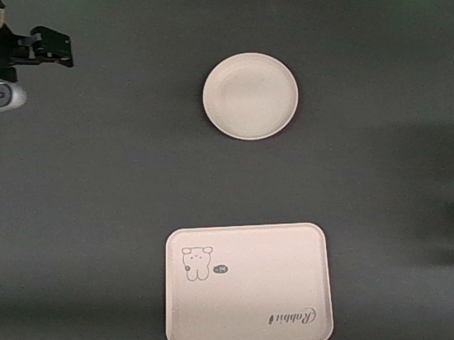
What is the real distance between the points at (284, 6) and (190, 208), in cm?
50.0
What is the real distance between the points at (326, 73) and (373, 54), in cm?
11.3
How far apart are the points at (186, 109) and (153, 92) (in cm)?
8.2
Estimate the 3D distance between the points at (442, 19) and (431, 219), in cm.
44.9
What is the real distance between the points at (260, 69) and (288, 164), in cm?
21.8
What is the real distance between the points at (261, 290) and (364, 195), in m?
0.274
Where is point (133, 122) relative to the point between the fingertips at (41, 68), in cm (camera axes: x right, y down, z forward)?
6.1, 6.8, 37.7
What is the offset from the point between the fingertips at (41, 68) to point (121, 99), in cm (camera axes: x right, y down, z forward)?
3.2, 1.8, 39.9
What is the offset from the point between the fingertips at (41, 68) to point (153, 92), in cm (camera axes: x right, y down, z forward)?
10.1, 0.3, 40.4
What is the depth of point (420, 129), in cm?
109.8
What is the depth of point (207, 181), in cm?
108.3
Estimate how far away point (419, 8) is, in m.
1.198
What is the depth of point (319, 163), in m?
1.085
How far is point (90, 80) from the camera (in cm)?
117.2
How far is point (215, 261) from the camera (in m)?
1.028
